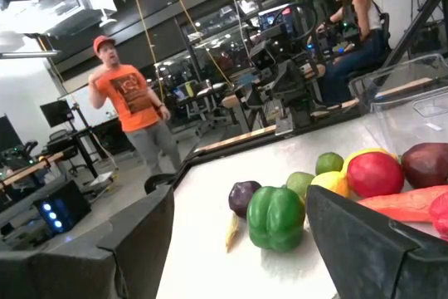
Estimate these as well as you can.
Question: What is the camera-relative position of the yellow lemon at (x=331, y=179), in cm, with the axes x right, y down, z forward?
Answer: (16.4, 3.9, 37.7)

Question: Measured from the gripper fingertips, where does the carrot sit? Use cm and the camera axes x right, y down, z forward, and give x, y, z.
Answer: (20.9, 4.4, 19.6)

